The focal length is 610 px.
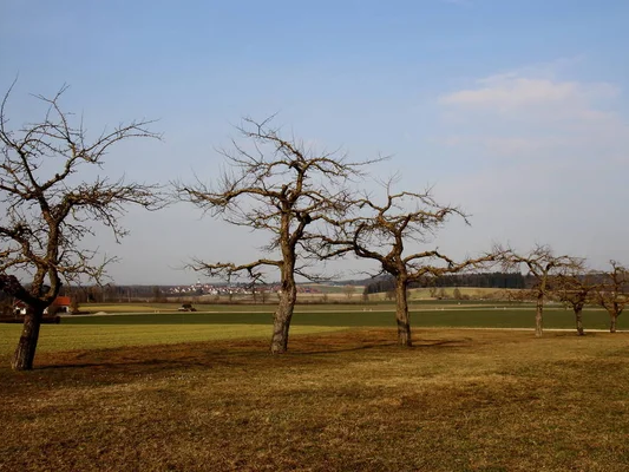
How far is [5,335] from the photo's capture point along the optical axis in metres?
42.0

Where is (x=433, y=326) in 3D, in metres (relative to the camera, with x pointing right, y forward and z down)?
(13.09, 66.24, 9.91)

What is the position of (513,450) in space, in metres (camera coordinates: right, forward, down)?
(3.06, 9.24, 3.29)

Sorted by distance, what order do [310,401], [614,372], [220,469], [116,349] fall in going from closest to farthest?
[220,469], [310,401], [614,372], [116,349]

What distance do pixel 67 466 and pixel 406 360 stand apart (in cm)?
1669

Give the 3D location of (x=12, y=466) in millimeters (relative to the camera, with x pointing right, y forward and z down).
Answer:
(-4006, 8123, 3062)

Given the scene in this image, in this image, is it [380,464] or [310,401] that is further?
[310,401]

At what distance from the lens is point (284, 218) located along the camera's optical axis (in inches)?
997

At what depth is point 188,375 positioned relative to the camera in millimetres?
17578

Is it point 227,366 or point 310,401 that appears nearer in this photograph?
point 310,401

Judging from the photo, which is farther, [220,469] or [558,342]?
[558,342]

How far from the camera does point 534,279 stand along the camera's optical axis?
48.1 m

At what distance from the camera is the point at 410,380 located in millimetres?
17088

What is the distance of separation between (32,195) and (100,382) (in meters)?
6.05

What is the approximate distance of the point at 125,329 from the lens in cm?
5659

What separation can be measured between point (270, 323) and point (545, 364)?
5389 centimetres

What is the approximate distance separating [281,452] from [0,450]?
4093 mm

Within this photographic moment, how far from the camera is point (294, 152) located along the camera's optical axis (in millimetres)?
24632

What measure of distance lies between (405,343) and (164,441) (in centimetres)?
2226

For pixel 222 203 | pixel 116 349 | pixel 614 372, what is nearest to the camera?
pixel 614 372

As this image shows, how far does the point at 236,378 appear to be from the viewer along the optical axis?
1724cm

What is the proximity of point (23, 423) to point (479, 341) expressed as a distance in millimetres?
31110

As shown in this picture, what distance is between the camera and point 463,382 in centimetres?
1664
